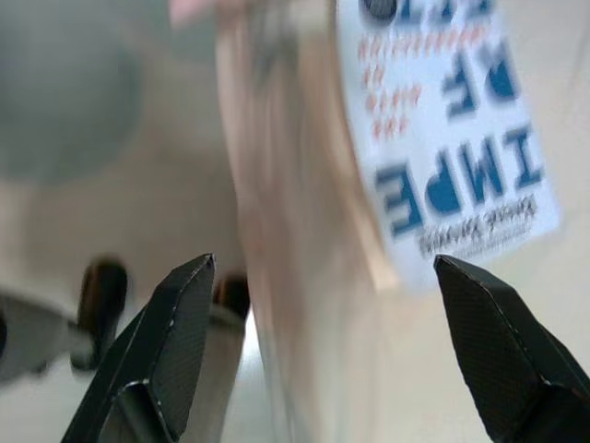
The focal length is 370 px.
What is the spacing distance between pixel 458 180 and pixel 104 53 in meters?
0.911

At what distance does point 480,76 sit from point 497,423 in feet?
0.562

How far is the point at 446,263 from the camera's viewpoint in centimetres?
10.7

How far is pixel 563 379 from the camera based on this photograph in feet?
0.214

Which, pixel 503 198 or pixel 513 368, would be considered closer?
pixel 513 368

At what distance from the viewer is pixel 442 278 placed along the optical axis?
0.110m

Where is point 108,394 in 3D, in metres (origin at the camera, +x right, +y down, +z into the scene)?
(-0.032, 0.030, 0.063)

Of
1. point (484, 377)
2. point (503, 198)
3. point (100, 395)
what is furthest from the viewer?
point (503, 198)

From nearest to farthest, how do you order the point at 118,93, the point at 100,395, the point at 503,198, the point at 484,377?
the point at 100,395 → the point at 484,377 → the point at 503,198 → the point at 118,93

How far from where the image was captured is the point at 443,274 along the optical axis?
4.28 inches

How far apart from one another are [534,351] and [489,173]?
5.24 inches

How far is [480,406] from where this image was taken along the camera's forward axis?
0.086 meters

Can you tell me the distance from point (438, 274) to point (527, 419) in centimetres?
4.8

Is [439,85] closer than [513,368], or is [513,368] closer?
[513,368]

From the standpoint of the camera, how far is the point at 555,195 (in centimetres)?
19.1

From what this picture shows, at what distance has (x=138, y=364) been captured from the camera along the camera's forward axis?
67 mm

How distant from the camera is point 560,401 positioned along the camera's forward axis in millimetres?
65

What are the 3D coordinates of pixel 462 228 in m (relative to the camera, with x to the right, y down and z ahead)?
(0.080, 0.005, 0.177)

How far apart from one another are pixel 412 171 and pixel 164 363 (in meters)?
0.142

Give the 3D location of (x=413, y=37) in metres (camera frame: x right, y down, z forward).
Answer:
(0.060, -0.092, 0.189)

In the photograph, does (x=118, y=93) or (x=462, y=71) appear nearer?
(x=462, y=71)

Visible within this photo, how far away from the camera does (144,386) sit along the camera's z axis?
2.54 inches

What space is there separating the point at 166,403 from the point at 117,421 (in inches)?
0.40
